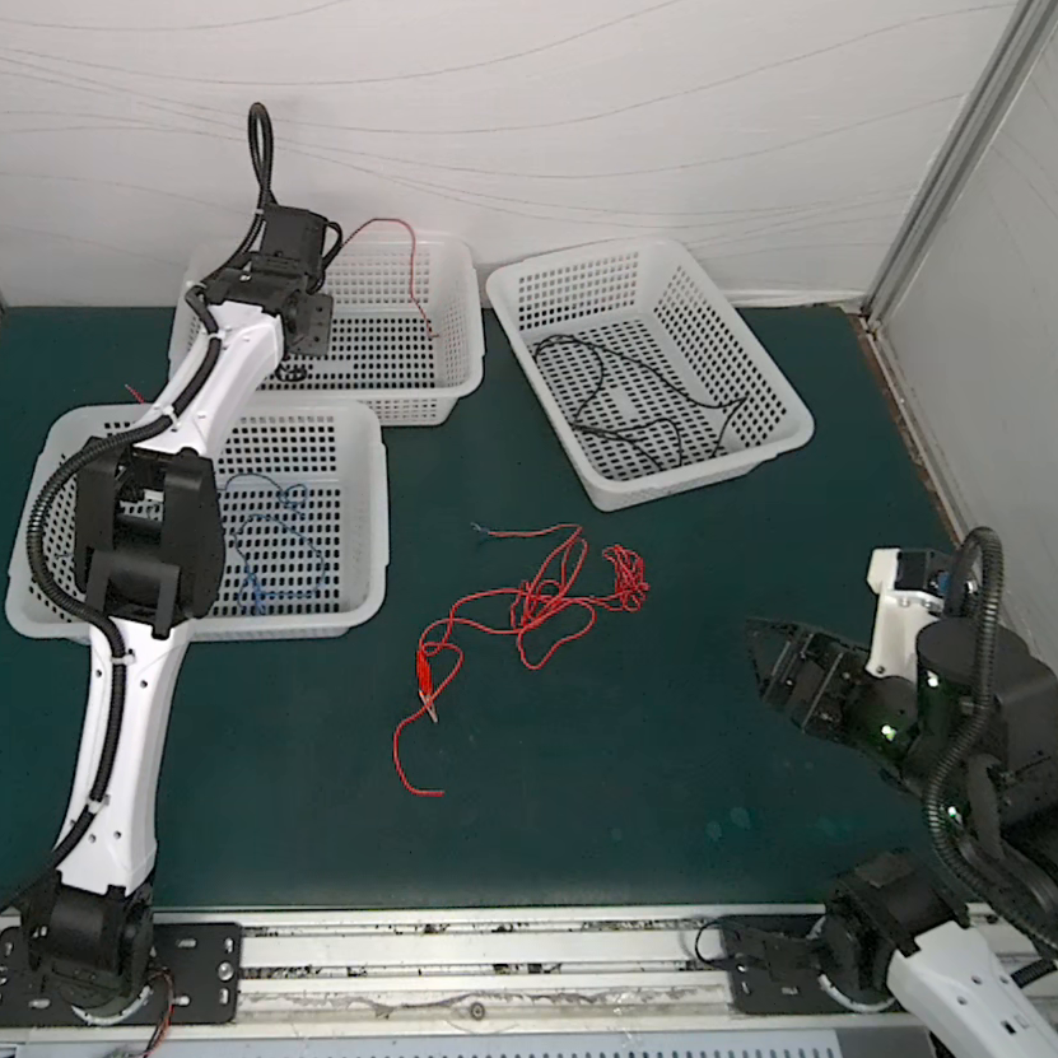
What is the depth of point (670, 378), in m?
1.165
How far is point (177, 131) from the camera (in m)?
1.061
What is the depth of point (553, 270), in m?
1.169
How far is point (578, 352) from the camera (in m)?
1.194
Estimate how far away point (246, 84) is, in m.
1.012
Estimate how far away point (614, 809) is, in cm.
84.1
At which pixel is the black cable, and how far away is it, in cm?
(629, 397), 114.3 cm
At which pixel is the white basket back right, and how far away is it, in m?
(578, 324), 1.220 m
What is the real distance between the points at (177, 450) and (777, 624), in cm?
45.7
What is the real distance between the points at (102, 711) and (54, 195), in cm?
70.3
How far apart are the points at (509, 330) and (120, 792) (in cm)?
64.5
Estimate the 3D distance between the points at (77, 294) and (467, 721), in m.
0.763
